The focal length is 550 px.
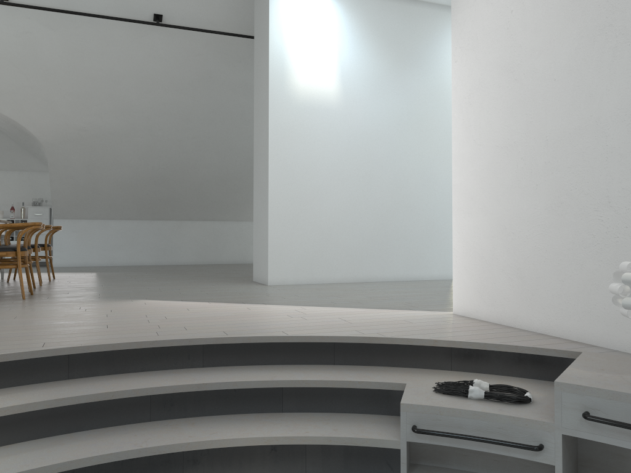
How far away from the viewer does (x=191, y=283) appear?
6.84m

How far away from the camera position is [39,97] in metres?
8.19

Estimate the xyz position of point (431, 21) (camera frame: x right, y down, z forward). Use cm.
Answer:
(161, -275, 756)

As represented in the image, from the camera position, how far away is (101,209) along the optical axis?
10443mm

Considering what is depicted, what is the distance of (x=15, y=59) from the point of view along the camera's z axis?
763 cm

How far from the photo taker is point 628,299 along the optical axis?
2206mm

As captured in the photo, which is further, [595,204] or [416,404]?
[595,204]

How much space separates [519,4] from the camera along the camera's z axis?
141 inches

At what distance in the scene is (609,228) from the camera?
2930 millimetres

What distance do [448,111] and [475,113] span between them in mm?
3755

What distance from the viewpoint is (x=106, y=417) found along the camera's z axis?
2698 millimetres

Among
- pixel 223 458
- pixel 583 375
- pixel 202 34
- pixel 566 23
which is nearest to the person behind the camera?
pixel 583 375

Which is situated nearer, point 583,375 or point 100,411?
point 583,375

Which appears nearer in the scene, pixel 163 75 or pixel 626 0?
pixel 626 0

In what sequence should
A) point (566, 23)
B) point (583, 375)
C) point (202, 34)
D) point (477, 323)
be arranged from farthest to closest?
point (202, 34), point (477, 323), point (566, 23), point (583, 375)

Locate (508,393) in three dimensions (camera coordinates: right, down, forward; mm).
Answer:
(949, 854, 2693)

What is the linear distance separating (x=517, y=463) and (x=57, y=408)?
7.10ft

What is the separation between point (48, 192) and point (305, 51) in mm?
6869

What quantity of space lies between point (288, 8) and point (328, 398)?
5294 mm

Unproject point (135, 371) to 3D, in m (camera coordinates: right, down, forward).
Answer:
(-1.02, 0.85, 3.09)

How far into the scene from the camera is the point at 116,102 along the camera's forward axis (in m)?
8.57

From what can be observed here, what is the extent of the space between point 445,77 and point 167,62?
409 centimetres

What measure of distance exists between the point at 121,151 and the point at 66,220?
214 cm
